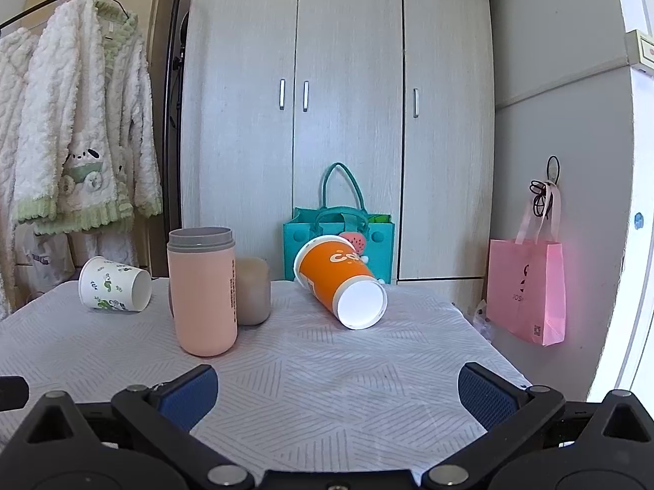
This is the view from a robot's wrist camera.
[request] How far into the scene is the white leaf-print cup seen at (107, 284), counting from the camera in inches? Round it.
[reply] 15
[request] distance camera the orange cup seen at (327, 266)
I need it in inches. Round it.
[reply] 17
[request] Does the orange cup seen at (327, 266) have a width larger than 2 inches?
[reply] yes
